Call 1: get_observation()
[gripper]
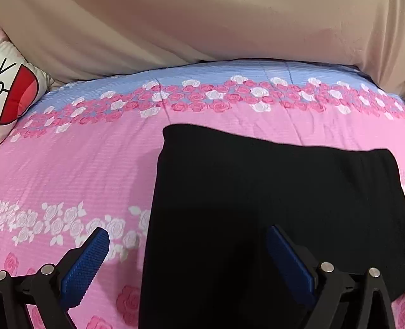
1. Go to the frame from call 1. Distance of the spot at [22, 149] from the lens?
29.9 cm
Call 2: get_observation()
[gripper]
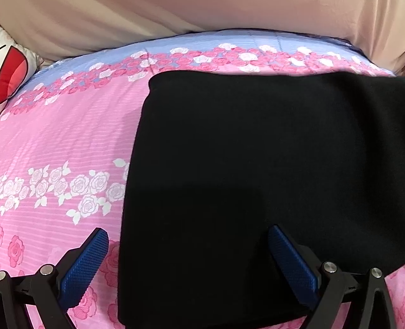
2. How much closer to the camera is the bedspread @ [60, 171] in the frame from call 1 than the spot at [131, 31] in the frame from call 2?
13.2 cm
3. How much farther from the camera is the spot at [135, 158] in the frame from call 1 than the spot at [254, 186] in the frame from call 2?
13.1 cm
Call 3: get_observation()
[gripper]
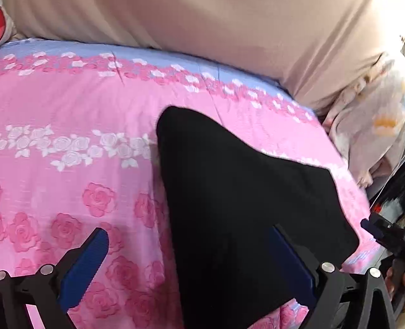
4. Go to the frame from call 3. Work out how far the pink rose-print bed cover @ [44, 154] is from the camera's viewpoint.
18.1 cm
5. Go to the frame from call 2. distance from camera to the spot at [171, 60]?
34.0 cm
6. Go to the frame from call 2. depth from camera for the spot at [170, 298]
9.2 cm
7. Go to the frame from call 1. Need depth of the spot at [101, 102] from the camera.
37.9 cm
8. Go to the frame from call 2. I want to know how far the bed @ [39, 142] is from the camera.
22.6 cm
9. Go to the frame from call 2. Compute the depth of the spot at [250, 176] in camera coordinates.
12.8 cm
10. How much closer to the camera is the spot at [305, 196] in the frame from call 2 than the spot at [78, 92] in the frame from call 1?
31.0 cm
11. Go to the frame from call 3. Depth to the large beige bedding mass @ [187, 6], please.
35.4 cm
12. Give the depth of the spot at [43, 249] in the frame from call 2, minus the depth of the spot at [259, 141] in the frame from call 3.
-25.2 cm
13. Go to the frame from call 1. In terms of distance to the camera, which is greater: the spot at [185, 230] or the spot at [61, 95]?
the spot at [61, 95]
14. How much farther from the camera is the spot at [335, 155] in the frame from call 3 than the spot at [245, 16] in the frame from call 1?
30.1 cm
